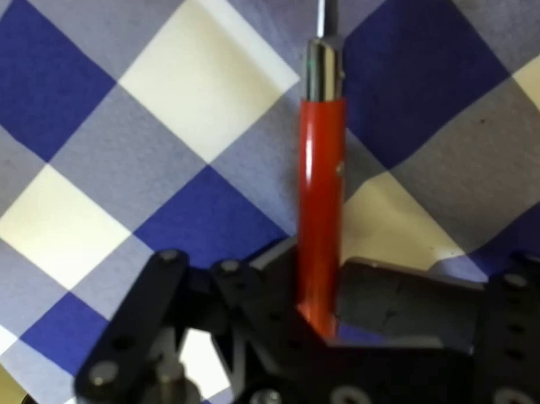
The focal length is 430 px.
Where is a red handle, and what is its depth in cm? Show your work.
Pixel: (321, 114)
Edges: (299, 216), (340, 217)
Size in the image = √((340 − 299)² + (217 − 216)²) = 41 px
True size ≈ 1.2 cm
Distance from the camera = focal length × true size ÷ size in the image = 430 × 1.2 ÷ 41 = 12.6 cm
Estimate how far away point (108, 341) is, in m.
0.09
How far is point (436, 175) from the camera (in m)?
0.14
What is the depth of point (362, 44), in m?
0.13
